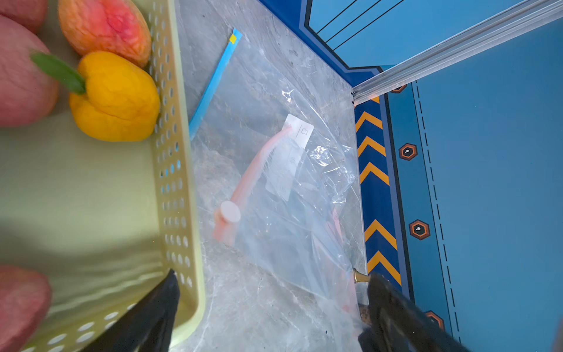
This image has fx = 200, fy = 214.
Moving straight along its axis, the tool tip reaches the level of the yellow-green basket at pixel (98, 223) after 3 inches.
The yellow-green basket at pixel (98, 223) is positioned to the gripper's left.
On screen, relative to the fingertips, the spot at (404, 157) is higher.
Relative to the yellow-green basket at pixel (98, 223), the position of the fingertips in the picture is lower.
